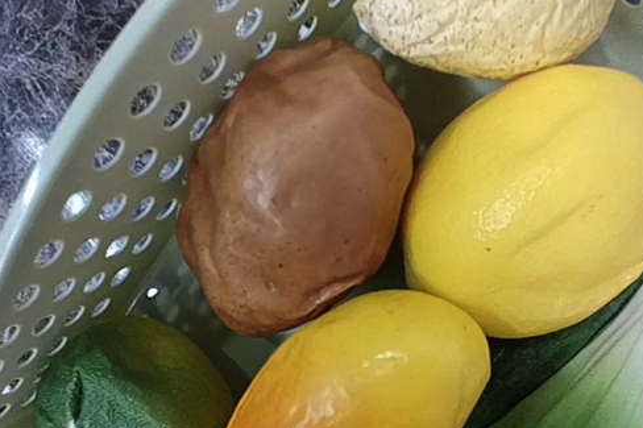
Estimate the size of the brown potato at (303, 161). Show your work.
True size ≈ 8.2 cm
Edge pixels: (254, 335), (337, 42)
Size in the image = sqrt((337 - 254)^2 + (335 - 42)^2) = 305 px
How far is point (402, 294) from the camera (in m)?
0.108
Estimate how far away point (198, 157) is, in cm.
11.8
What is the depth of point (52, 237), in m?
0.096
